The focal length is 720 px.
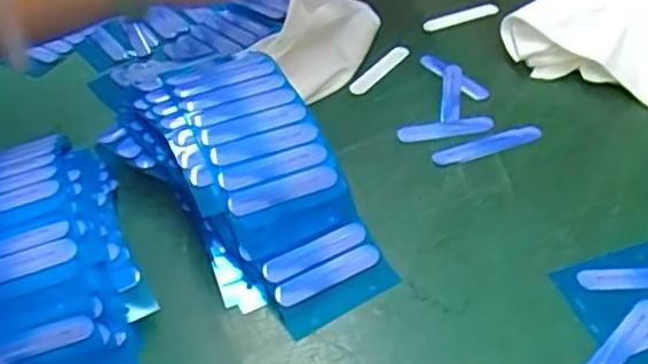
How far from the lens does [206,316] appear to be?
0.315 meters

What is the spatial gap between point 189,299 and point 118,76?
187mm

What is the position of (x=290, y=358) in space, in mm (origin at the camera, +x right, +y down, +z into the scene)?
(-14, 73, 298)

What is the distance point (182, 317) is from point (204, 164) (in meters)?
0.068

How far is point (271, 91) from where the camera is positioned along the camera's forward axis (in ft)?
1.139

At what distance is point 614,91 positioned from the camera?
1.310 feet

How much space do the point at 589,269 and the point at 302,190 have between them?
0.132 m

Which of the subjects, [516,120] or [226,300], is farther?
[516,120]

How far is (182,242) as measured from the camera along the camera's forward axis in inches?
13.51

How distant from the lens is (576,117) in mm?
393

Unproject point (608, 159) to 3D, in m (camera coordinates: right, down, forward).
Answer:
(0.145, -0.011, 0.367)

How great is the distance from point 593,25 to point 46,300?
0.314 meters

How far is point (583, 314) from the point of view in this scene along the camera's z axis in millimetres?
305

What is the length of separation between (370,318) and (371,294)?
0.50 inches

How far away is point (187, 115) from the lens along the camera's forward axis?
341mm

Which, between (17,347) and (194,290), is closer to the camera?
(17,347)

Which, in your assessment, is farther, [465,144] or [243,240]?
[465,144]

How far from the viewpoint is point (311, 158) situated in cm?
32.9

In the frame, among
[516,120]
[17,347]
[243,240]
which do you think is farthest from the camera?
[516,120]

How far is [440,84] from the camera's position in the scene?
415 millimetres

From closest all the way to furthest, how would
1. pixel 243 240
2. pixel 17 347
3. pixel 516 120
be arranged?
1. pixel 17 347
2. pixel 243 240
3. pixel 516 120

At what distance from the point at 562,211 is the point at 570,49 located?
0.107m

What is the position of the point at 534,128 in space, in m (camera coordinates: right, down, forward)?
(0.111, -0.028, 0.381)
